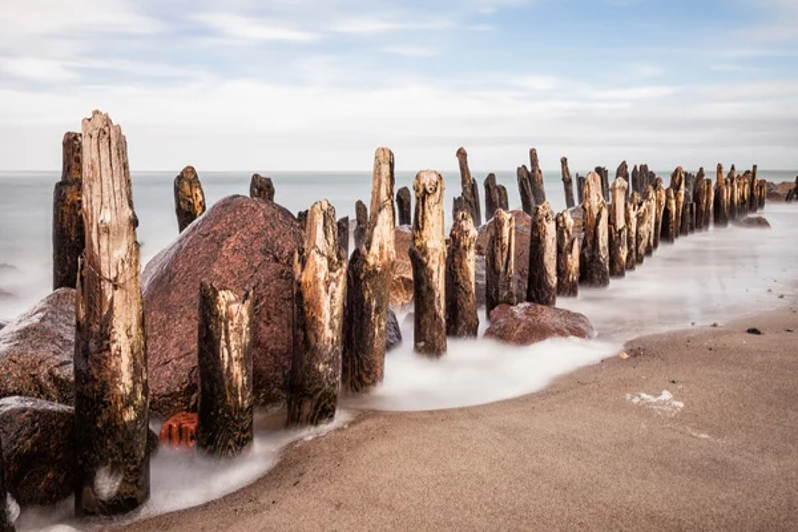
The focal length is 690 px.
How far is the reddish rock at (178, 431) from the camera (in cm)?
410.5
